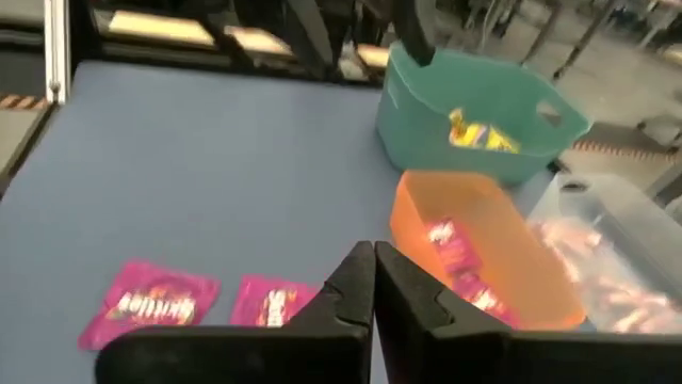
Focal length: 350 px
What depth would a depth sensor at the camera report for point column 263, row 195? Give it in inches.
15.5 in
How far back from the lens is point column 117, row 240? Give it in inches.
12.4 in
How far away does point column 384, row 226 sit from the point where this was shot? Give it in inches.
16.0 in
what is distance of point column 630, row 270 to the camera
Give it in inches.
17.8 in
